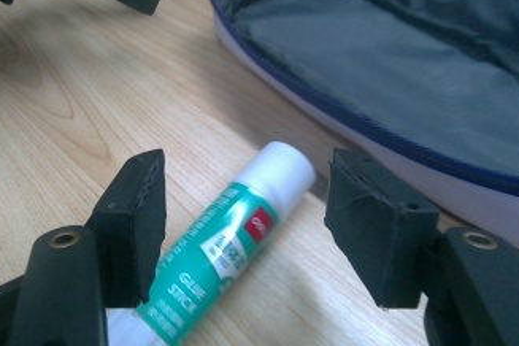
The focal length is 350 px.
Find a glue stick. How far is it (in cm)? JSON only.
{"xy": [200, 265], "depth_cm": 11.4}
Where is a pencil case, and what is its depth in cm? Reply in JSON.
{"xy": [405, 48], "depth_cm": 19.3}
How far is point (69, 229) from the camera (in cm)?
7.0
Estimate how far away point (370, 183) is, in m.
0.080
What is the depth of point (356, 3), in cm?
21.9
